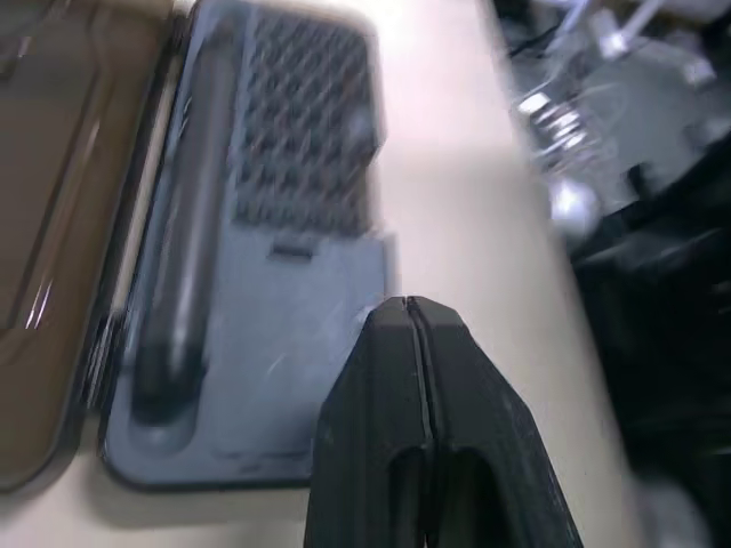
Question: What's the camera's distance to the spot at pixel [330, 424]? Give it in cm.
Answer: 6.3

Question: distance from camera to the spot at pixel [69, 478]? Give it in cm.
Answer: 11.3

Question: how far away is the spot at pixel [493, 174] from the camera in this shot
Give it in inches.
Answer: 8.3

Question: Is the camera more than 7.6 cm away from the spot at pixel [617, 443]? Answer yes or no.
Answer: yes

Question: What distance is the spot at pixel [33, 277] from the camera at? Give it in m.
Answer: 0.126

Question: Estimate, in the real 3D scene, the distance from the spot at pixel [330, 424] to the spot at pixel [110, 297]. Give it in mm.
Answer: 97

